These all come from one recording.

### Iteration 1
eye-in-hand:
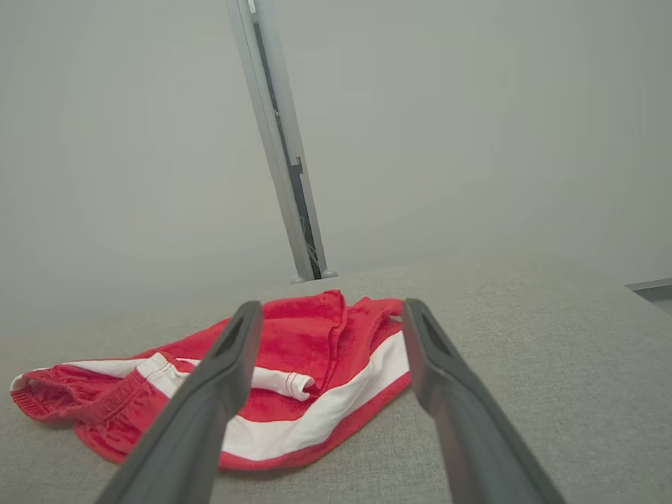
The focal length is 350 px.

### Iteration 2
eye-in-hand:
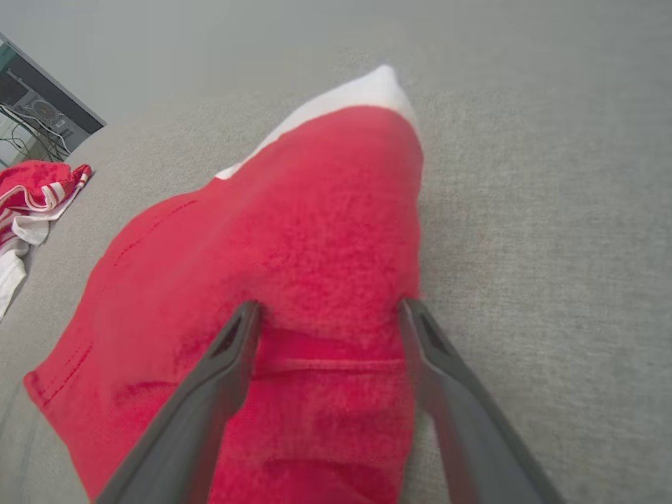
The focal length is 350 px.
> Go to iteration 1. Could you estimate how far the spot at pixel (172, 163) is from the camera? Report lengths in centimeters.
65.0 centimeters
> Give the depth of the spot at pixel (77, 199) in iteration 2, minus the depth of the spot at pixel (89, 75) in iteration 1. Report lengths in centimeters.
-23.2 centimeters
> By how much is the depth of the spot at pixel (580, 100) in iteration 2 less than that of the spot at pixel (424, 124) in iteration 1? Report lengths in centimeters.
46.5 centimeters
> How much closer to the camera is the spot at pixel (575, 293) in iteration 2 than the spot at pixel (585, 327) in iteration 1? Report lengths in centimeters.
18.5 centimeters
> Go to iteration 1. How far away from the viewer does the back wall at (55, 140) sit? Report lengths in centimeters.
62.9 centimeters
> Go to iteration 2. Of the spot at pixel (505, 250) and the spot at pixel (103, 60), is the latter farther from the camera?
yes
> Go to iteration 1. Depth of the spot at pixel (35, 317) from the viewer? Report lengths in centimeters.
78.7 centimeters
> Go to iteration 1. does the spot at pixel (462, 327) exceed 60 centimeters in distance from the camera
no
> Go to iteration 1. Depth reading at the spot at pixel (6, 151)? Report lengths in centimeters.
63.2 centimeters
